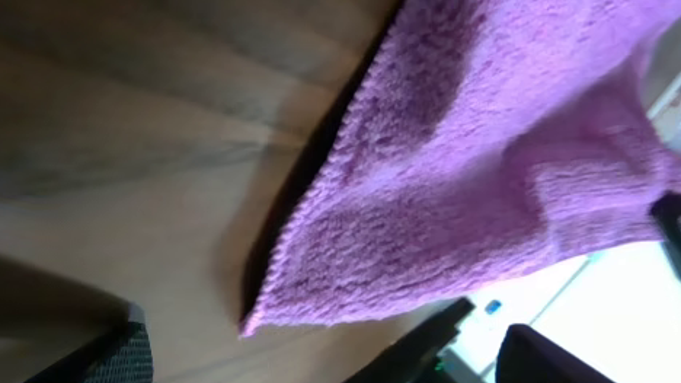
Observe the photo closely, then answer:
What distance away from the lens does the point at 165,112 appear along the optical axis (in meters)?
0.068

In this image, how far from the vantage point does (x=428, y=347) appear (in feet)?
1.480

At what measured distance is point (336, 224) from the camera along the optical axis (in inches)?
5.00

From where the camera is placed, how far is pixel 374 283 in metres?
0.140

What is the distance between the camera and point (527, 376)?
0.085 m

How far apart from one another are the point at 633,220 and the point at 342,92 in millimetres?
243

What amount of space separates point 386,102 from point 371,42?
15 millimetres

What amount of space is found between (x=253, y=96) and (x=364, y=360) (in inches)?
12.80

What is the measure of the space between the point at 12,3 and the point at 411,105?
8.2cm

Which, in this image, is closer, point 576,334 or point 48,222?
point 48,222

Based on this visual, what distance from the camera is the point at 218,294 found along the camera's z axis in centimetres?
12.1

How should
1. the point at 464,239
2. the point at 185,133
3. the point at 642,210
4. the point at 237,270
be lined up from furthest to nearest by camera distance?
1. the point at 642,210
2. the point at 464,239
3. the point at 237,270
4. the point at 185,133

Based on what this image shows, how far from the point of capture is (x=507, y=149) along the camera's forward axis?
20.6 cm

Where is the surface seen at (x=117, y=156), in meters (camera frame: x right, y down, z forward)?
(-0.032, -0.005, 0.066)

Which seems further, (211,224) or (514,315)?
(514,315)

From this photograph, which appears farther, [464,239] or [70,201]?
[464,239]

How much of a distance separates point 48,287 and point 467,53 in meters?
0.097

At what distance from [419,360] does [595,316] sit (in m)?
2.959

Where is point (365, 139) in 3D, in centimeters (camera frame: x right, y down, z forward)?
(0.6, -1.2, 10.8)

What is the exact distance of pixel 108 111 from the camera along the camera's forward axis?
6.1 cm

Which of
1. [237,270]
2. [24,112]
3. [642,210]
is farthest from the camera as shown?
[642,210]

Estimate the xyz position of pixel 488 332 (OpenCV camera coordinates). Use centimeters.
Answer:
(97.6, 93.6, 320.7)

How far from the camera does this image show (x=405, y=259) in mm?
147
